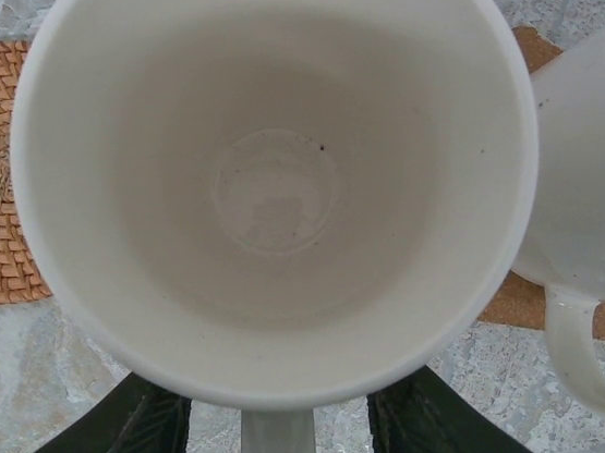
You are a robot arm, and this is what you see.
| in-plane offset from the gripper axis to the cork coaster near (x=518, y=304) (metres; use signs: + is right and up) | +0.092, -0.036 |
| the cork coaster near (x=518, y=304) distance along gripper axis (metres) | 0.058 |
